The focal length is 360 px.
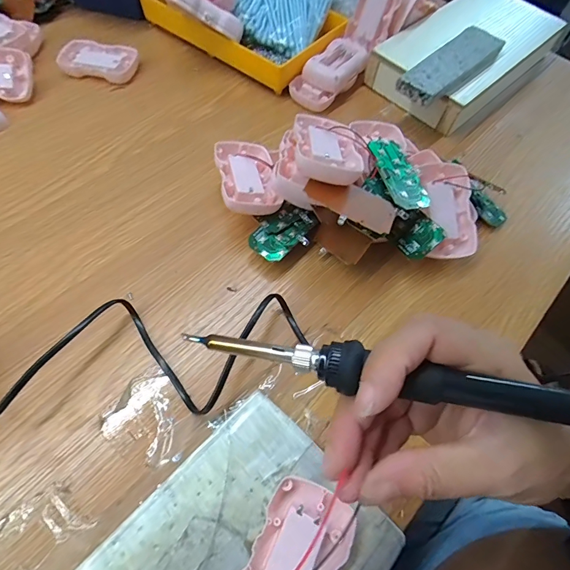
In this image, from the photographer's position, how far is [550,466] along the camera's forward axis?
14.6cm

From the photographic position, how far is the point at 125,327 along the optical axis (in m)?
0.298

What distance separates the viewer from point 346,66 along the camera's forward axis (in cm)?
43.5

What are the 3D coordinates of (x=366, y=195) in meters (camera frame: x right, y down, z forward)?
(0.068, -0.074, 0.303)

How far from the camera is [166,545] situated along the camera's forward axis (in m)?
0.230

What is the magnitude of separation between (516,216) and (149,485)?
0.419 metres

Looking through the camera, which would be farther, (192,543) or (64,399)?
(64,399)

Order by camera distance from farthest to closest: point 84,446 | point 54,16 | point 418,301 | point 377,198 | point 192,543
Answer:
1. point 54,16
2. point 418,301
3. point 377,198
4. point 84,446
5. point 192,543

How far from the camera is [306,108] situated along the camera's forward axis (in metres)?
0.446

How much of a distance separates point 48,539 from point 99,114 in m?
0.404

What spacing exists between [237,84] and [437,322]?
43.2 centimetres

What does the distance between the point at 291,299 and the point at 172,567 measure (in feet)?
0.665

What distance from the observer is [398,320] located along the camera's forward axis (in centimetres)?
32.3

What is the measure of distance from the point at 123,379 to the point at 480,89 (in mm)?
481

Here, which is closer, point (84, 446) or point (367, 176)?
point (84, 446)

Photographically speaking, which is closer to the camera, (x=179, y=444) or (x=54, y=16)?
(x=179, y=444)

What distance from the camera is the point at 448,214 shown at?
338mm

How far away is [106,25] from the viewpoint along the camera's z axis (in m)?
0.497

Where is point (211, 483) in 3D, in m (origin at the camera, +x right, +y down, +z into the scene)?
(-0.050, 0.135, 0.247)

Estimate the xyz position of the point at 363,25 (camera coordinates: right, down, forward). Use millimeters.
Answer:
(99, -325, 457)

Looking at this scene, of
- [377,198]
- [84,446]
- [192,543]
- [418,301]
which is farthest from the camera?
[418,301]

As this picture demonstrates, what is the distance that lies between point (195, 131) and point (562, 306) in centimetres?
117.7

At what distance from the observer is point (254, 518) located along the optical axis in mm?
239
